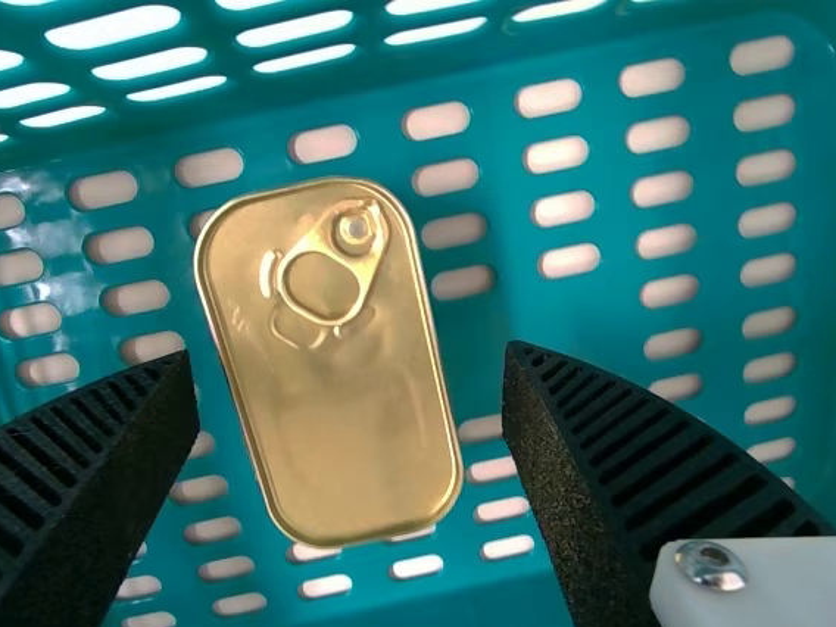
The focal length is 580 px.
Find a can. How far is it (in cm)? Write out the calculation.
Location: (340, 427)
Opposite edges: (288, 187), (370, 540)
Apparent span = √((370 − 288)² + (540 − 187)²) = 362 px
True span ≈ 10.1 cm
Depth = focal length × true span ÷ apparent span = 580 × 10.1 ÷ 362 = 16.2 cm
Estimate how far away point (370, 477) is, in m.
0.16
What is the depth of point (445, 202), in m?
0.19
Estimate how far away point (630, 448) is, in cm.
9.3
